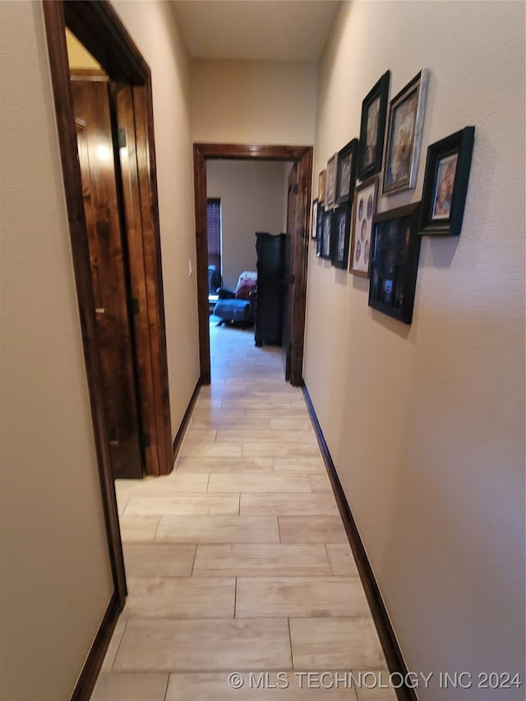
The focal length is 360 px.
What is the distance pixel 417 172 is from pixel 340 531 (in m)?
1.60

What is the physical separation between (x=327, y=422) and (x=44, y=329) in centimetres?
186

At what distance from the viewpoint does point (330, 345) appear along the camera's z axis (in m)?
2.29

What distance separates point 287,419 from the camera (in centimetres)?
292

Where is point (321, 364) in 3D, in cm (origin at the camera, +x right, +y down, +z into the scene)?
(42, 10, 260)

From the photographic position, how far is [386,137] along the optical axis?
138cm

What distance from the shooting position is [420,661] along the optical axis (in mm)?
1053

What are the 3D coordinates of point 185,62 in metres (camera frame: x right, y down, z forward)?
(-0.58, -2.14, 2.69)

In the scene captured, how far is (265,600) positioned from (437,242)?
1437 millimetres

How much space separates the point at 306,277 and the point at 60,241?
2.54 metres

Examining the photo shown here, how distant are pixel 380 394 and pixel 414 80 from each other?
3.39 feet

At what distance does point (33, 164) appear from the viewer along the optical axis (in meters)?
0.83

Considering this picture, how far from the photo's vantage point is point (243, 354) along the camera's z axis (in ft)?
15.0

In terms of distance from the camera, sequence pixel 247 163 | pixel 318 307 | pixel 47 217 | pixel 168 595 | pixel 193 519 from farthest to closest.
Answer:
pixel 247 163, pixel 318 307, pixel 193 519, pixel 168 595, pixel 47 217

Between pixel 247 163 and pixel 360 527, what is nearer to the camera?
pixel 360 527

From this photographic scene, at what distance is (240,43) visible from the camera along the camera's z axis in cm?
266

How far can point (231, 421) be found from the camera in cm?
289

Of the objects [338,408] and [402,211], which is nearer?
[402,211]

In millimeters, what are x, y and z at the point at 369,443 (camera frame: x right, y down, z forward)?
(452, 394, 1540)

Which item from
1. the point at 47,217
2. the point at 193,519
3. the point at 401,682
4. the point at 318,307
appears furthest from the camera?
the point at 318,307

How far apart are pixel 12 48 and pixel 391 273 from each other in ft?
3.78

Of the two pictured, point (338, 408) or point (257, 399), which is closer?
point (338, 408)

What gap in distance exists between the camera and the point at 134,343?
1974mm
